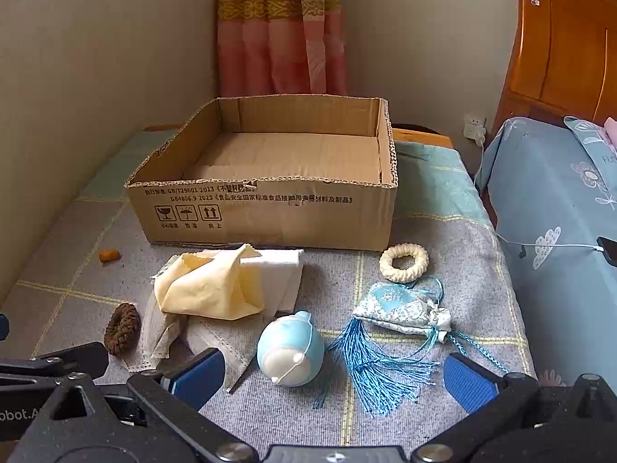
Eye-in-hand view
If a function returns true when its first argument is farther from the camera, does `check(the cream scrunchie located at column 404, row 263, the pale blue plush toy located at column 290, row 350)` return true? yes
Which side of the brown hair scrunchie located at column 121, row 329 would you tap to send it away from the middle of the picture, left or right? right
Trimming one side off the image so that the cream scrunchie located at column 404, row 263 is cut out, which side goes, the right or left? right
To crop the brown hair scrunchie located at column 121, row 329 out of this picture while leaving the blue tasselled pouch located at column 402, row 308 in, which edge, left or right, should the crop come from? left
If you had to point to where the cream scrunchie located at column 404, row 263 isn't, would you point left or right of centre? left
